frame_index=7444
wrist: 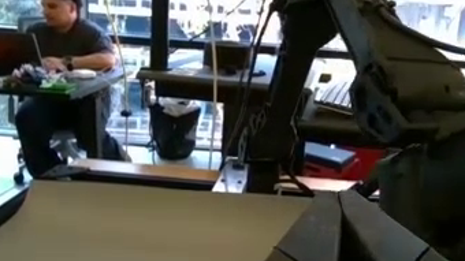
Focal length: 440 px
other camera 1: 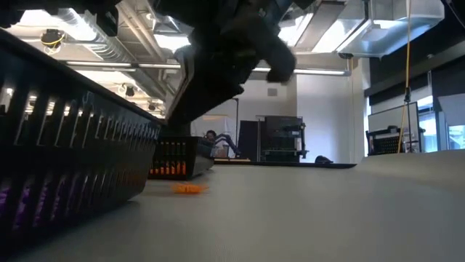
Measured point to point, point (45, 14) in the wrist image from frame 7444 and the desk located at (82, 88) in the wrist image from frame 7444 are 69.5 centimeters apart.
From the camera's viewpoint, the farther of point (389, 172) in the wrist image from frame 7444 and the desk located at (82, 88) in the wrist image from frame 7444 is the desk located at (82, 88) in the wrist image from frame 7444.
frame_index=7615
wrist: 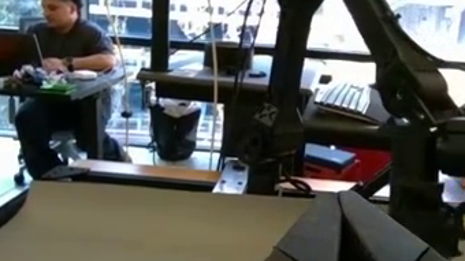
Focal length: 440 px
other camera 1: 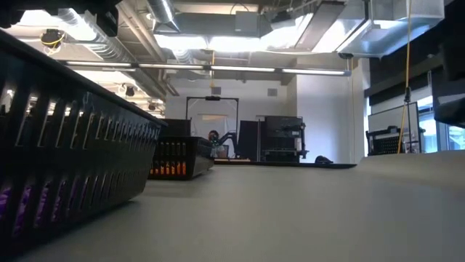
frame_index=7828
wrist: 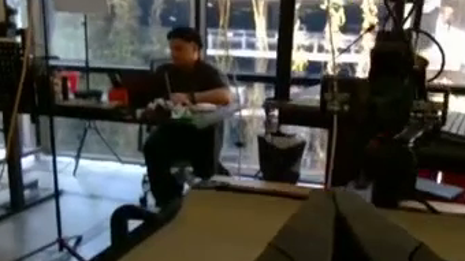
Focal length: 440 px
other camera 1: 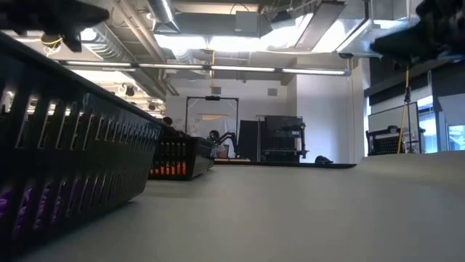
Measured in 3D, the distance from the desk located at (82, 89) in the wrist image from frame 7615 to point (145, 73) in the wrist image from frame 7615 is 100.5 centimeters.
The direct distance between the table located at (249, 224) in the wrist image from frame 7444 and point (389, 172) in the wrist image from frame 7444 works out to 42.1 centimeters.
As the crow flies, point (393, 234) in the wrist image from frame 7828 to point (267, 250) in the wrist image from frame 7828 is 2.3 centimeters.
